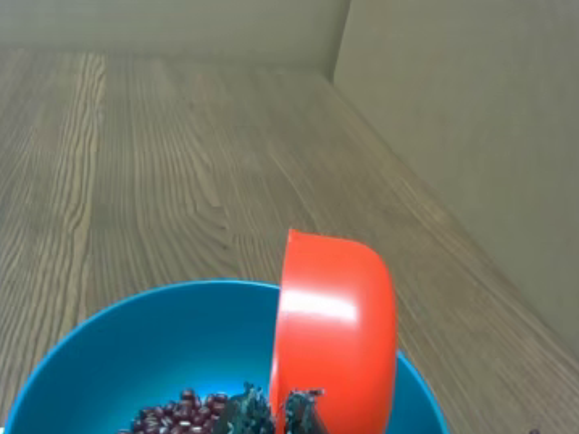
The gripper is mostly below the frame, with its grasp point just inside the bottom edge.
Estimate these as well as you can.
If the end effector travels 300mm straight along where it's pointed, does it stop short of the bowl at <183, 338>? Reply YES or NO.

NO

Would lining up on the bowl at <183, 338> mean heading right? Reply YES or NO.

NO

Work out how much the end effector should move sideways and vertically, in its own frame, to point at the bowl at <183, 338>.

left: 53mm, then down: 91mm

